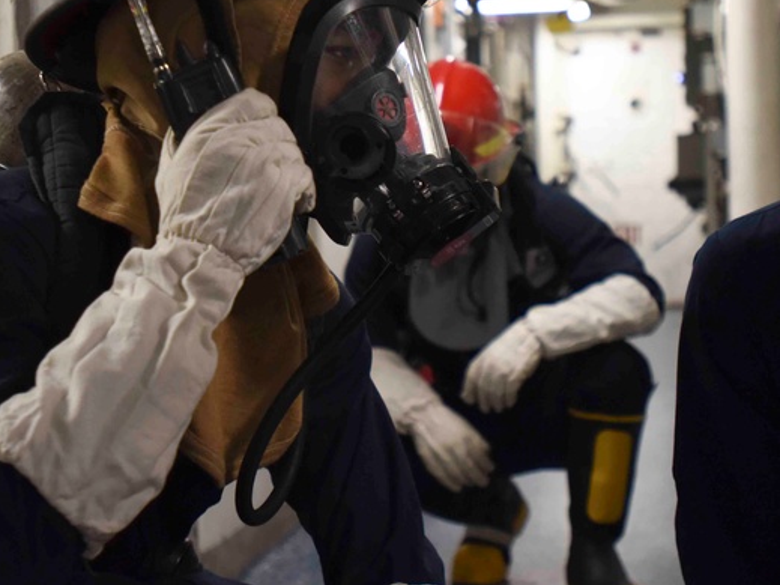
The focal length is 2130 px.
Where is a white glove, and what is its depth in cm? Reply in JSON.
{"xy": [154, 325], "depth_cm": 150.3}
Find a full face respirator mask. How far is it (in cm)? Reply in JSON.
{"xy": [377, 130], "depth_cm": 163.4}
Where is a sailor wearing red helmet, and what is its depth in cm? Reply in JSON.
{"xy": [522, 364], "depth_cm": 316.2}
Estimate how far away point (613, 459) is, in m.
3.129
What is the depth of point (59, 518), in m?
1.515
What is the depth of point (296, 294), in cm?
169.6
